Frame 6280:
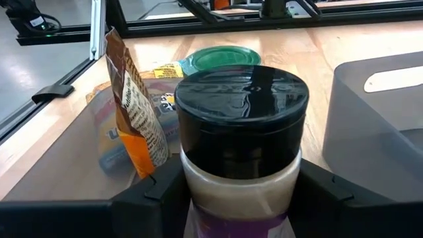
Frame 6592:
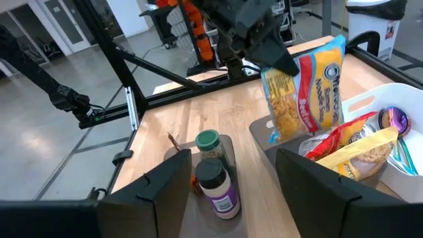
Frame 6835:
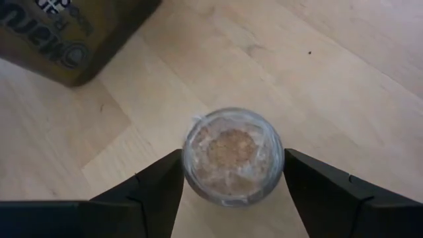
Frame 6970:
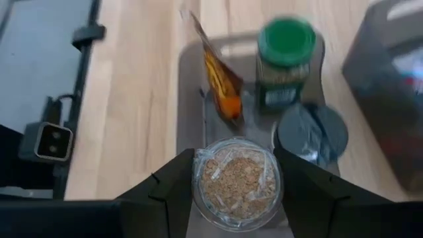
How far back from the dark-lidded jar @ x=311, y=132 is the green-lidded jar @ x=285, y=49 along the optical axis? ~2.4 centimetres
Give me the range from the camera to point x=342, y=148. ~13.3 centimetres
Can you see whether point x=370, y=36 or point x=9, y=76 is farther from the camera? point x=9, y=76
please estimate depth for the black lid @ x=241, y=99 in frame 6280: ~6.6 centimetres
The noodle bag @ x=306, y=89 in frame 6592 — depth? ~29.7 centimetres
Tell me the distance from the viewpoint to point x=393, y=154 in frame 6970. ~21.4 centimetres
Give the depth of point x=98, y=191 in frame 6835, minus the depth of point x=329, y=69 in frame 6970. -12.6 centimetres
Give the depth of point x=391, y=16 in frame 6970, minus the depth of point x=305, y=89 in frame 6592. -8.4 centimetres
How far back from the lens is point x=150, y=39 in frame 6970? ~33.4 centimetres
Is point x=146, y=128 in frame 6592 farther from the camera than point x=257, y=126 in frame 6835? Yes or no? yes
